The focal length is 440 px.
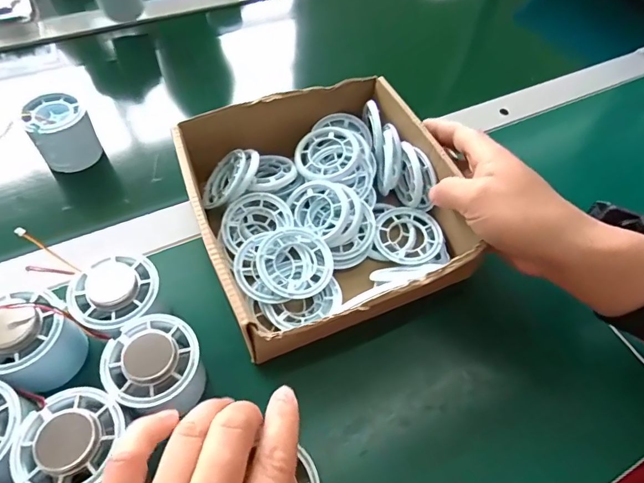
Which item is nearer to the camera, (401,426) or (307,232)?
(401,426)

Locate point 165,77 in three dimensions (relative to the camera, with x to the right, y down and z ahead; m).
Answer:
(-0.363, -0.381, 1.002)

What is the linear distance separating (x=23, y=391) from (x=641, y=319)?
0.38m

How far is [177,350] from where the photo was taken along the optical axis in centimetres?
26.1

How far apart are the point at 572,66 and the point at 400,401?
68.4 centimetres

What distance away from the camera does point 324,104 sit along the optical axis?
0.40 metres

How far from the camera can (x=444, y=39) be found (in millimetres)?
883

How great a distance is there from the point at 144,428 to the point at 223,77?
1.08m

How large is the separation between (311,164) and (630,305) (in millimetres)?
252

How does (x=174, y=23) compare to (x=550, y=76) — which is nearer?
(x=550, y=76)

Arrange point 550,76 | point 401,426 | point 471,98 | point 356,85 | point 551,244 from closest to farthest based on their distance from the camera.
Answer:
point 551,244 < point 401,426 < point 356,85 < point 550,76 < point 471,98

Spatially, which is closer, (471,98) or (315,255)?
(315,255)

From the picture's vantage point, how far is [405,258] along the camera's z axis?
35.6 cm

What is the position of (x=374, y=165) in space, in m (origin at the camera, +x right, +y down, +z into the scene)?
(0.047, -0.069, 0.394)

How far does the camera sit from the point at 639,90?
1.920 feet

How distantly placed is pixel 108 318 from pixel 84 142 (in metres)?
0.20

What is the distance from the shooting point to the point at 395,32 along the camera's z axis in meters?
0.93

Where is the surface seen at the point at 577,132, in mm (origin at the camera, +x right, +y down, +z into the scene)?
(410, -175, 703)

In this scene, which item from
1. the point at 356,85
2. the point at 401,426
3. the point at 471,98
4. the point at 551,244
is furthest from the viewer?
the point at 471,98

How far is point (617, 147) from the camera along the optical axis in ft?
2.17

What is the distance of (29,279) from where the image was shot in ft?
0.96

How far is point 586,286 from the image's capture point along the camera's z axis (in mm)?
282

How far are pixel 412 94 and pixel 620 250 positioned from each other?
81.7 centimetres
